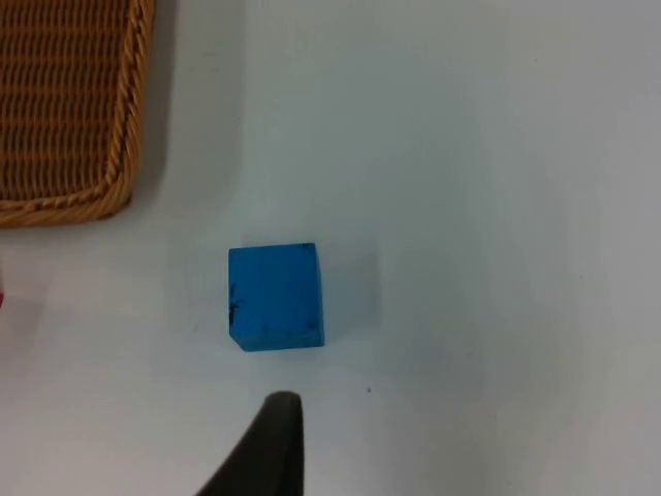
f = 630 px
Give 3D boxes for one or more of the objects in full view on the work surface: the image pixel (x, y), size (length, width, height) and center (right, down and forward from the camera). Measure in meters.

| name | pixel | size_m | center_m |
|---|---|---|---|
| blue cube | [276, 301] | [0.052, 0.050, 0.049] | [-0.029, 0.032, 0.366] |

